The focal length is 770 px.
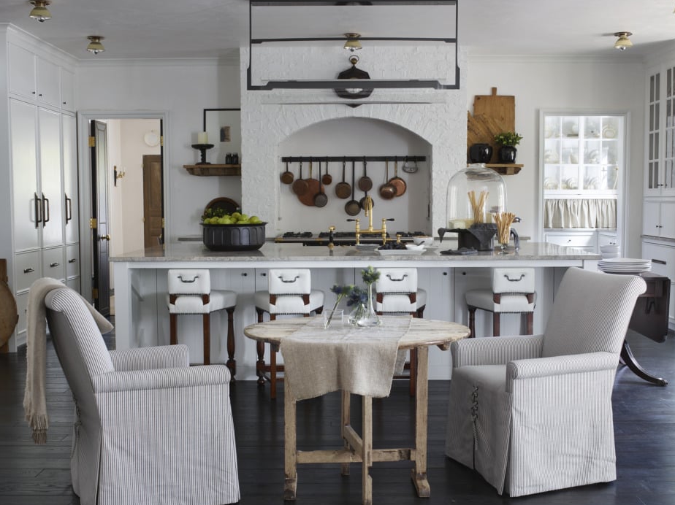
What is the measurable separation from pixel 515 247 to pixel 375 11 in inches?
83.9

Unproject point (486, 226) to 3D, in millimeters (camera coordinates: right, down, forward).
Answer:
(988, -172, 5143)

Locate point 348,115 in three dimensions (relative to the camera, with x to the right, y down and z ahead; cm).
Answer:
(11, -134, 761)

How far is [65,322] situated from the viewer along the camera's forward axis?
2.88 m

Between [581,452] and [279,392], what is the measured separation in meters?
2.21

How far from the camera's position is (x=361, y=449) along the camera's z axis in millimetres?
3159

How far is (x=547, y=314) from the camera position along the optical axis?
5.40 meters

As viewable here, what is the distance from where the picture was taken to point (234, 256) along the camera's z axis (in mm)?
4977

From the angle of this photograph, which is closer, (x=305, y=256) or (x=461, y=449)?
(x=461, y=449)

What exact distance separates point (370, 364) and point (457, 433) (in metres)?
0.86

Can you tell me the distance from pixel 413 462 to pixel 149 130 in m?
8.13

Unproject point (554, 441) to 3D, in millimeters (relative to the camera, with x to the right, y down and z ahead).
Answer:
(908, 792, 3221)

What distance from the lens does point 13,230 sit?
6392 mm

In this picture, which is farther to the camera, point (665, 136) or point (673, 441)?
point (665, 136)

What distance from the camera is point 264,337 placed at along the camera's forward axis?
314cm

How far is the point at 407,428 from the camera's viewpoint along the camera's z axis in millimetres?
4132

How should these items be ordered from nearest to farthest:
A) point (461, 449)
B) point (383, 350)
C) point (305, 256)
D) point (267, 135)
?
point (383, 350)
point (461, 449)
point (305, 256)
point (267, 135)

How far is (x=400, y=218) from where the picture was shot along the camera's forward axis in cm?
829

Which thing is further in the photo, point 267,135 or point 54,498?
point 267,135

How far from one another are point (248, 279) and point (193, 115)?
322 cm

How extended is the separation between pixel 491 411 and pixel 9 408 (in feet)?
9.62

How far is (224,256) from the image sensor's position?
495 centimetres

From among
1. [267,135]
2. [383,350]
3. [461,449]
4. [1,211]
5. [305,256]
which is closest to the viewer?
[383,350]
